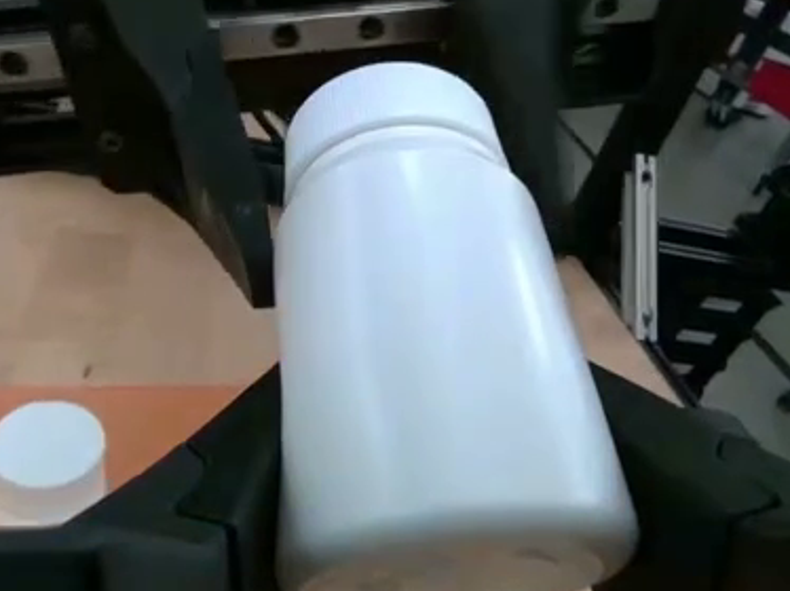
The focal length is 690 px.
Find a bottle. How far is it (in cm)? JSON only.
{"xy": [455, 503], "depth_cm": 6.4}
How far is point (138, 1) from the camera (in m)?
0.128
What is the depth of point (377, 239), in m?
0.084
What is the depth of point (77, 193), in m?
0.462
